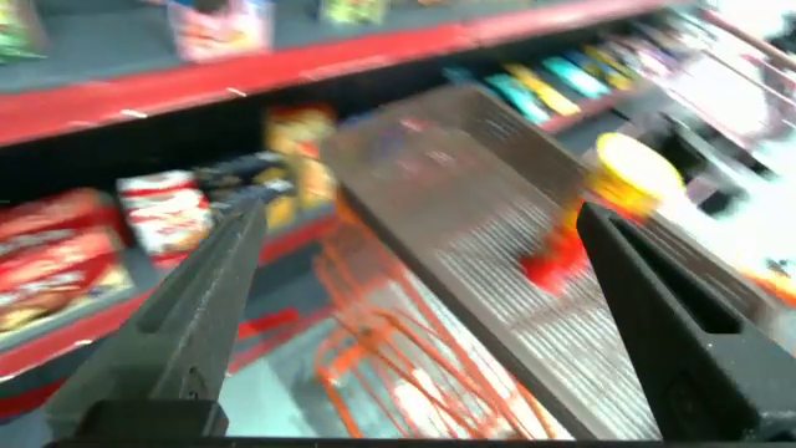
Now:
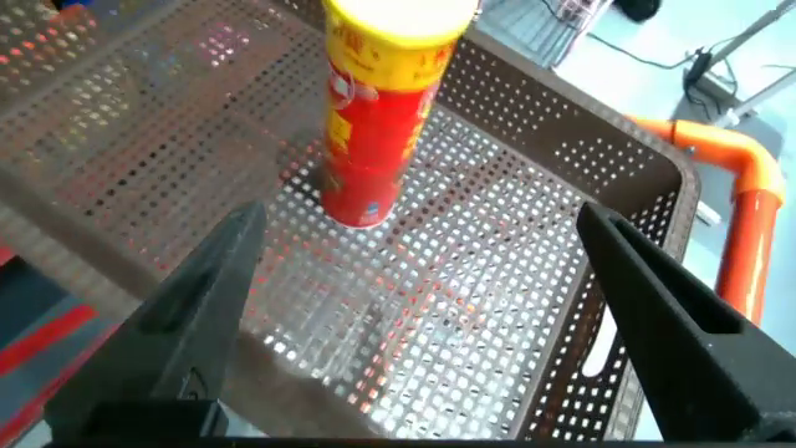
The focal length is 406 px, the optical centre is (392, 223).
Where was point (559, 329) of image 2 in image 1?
hidden
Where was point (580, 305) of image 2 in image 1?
hidden
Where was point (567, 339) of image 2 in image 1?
hidden
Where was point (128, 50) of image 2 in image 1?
[412, 156]
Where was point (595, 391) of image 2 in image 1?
hidden
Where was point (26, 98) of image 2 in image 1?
[362, 172]
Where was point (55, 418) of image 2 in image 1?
on the gripper
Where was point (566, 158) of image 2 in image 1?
hidden
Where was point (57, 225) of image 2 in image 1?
[384, 242]
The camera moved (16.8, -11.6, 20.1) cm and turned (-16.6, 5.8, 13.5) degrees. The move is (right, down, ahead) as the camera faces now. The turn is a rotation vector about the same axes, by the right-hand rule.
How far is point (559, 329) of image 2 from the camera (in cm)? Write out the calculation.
Same point in image 1: hidden, so can't triangulate
Estimated depth ≈ 34.1 cm
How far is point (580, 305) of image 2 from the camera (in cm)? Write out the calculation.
Same point in image 1: hidden, so can't triangulate
Estimated depth ≈ 34.6 cm
